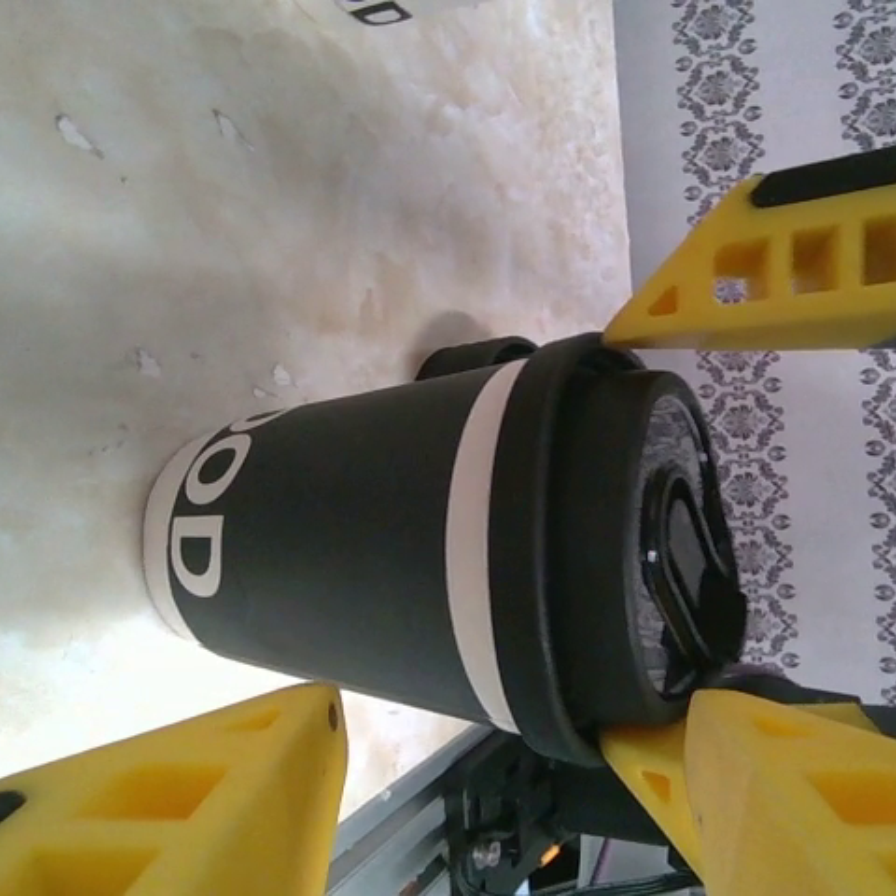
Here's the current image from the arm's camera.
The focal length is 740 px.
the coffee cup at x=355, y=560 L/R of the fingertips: Left.
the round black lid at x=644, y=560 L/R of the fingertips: Right.
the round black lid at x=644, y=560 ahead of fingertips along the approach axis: 3.9 centimetres.
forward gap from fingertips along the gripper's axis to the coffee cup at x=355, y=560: 4.5 centimetres.
